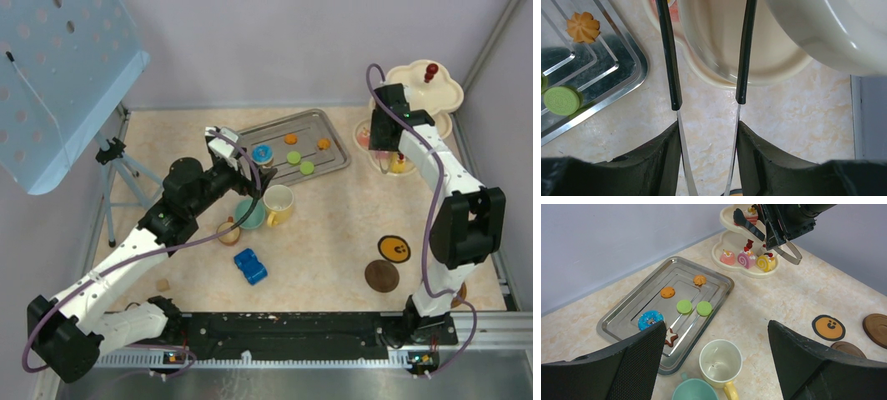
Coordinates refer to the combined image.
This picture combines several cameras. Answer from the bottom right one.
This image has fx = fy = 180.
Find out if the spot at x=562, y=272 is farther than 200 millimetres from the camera Yep.
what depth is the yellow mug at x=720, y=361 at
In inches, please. The depth is 16 inches.
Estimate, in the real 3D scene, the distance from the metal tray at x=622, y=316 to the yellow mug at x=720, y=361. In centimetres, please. It's about 30 centimetres.
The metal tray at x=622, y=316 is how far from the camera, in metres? It's 0.49 metres away.
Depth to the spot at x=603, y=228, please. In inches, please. Approximately 19 inches.
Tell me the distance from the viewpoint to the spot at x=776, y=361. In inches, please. The camera is 5 inches from the spot at x=776, y=361.
